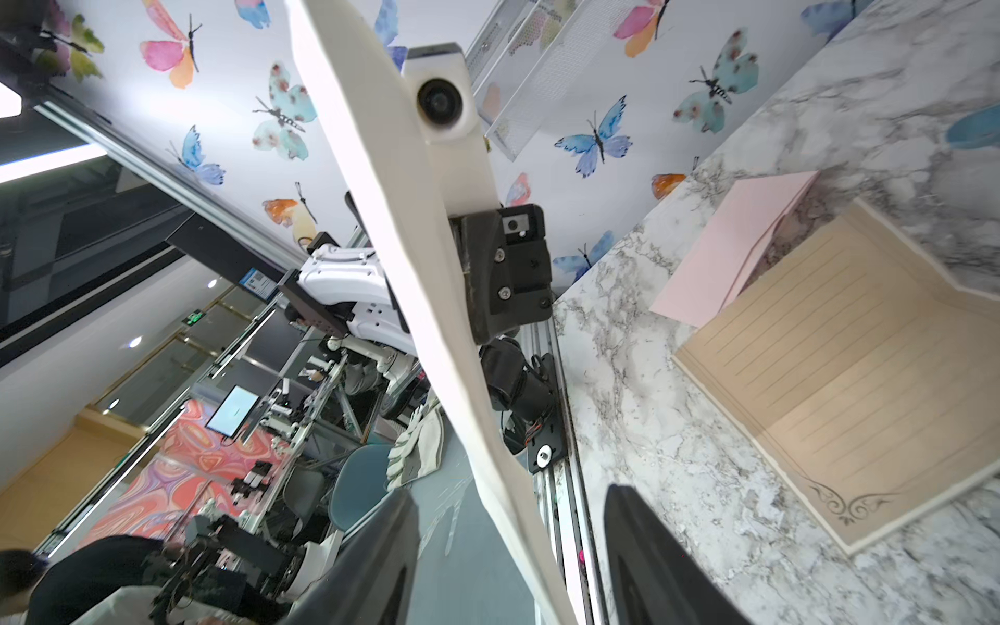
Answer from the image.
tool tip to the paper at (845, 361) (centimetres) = 34.7
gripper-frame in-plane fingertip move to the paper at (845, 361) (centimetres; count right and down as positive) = 28.5, 7.8
